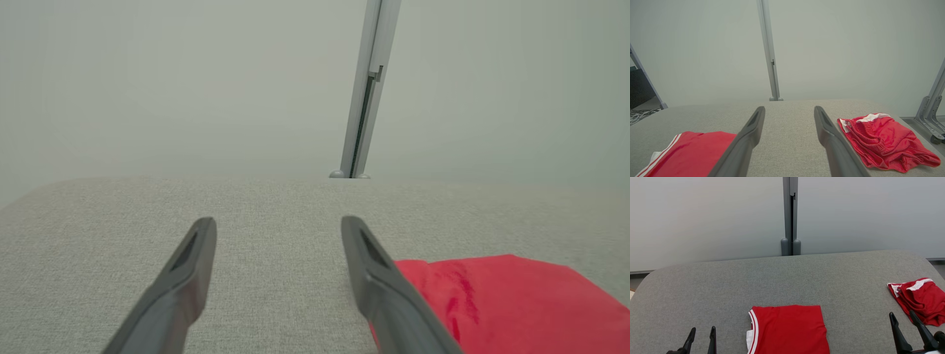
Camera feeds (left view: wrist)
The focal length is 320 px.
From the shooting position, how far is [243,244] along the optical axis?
316 millimetres

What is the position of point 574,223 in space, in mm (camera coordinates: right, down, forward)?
(344, 62, 434)

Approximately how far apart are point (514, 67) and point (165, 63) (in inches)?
31.08

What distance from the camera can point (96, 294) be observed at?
23.8 centimetres

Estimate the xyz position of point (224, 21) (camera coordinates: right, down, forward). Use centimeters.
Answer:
(-18.9, -32.4, 66.3)

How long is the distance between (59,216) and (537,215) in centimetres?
60.8

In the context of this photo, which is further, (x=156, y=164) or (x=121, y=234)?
(x=156, y=164)

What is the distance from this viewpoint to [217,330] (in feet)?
0.72

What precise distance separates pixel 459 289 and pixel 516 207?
0.28 metres

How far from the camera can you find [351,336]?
23.1 cm

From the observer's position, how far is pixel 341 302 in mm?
259

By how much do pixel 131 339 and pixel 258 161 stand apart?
76.1 centimetres

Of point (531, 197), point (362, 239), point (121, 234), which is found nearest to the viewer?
point (362, 239)

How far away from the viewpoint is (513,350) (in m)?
0.21

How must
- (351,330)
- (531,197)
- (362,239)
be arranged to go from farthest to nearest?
(531,197) → (351,330) → (362,239)

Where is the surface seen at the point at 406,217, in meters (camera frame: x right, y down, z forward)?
(0.113, 0.050, 0.398)

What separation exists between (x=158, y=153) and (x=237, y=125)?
216 millimetres

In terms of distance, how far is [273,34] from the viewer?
689 mm

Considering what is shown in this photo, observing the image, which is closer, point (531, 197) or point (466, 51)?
point (531, 197)

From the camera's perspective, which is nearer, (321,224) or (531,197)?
(321,224)

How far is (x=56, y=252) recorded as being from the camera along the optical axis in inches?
11.05

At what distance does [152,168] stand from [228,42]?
35.5cm

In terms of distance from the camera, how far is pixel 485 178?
885 millimetres
